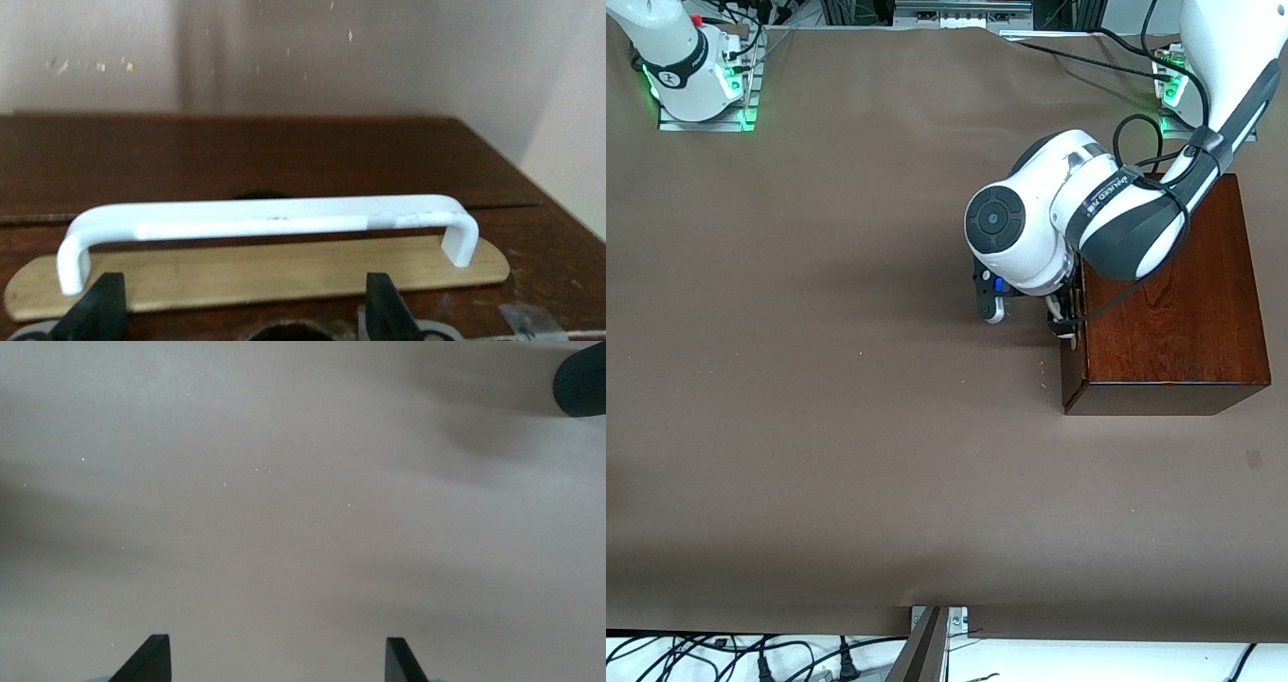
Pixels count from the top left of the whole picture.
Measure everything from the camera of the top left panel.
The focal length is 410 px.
What lateral and vertical jog brings the TCP onto the line toward the white bar handle at (267, 221)?
Roughly 1.0 centimetres to the right and 3.1 centimetres up.
